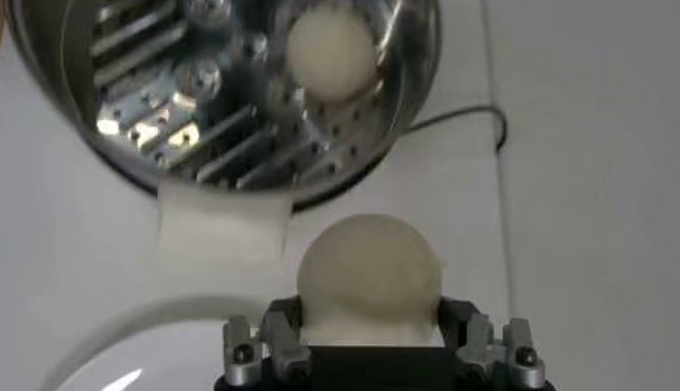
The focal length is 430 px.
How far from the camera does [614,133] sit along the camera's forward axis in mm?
623

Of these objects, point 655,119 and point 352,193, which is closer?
point 352,193

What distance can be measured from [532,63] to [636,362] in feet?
1.414

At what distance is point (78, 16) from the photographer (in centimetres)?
34.6

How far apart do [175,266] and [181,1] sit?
25.8 cm

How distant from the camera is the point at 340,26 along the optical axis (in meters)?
0.337

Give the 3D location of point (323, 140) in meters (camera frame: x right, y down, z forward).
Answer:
(-0.014, -0.047, 0.364)

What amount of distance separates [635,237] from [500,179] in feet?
0.712

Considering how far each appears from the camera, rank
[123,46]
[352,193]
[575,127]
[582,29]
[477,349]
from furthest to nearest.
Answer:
[582,29] → [575,127] → [352,193] → [123,46] → [477,349]

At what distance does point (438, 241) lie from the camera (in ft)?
1.705

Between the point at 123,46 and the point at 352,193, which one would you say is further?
the point at 352,193

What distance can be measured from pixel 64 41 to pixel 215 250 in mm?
212

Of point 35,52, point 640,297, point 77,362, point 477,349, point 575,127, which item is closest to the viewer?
point 477,349

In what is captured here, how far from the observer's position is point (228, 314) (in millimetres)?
452

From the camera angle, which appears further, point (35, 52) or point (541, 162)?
point (541, 162)

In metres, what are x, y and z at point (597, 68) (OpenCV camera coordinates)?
(0.397, -0.196, 0.648)

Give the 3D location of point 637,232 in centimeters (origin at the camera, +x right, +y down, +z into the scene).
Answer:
(41.9, 5.2, 58.5)

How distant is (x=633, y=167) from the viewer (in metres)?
0.615

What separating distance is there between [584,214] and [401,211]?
0.265 metres

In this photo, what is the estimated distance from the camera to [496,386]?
0.143 metres

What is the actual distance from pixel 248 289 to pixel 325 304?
0.859 ft

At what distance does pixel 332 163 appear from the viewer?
14.19 inches

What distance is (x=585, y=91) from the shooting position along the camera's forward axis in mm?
631
